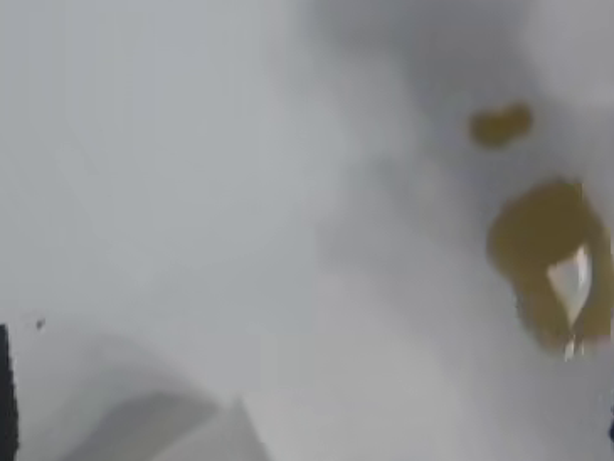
what depth is the point at column 293, row 120 at
I need it in inches. Digits only.

12.8

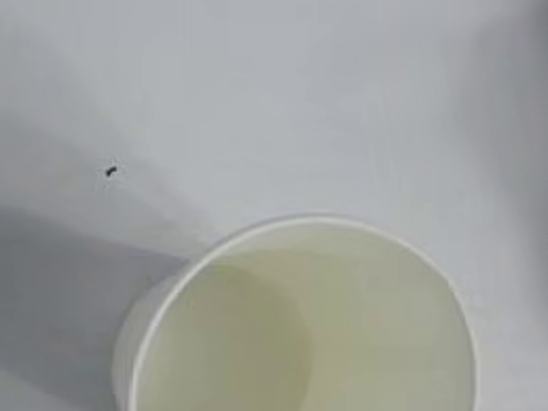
what depth is the point at column 367, row 102 at
I need it in inches. Digits only.

11.8

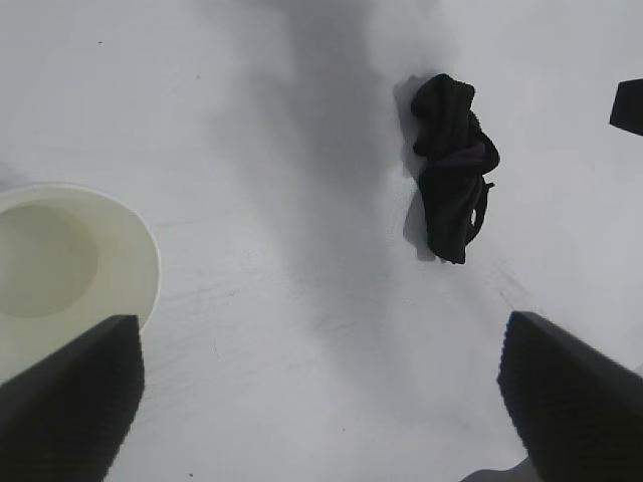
what depth is the point at column 562, row 108 at
I need it in inches. Digits only.

18.6

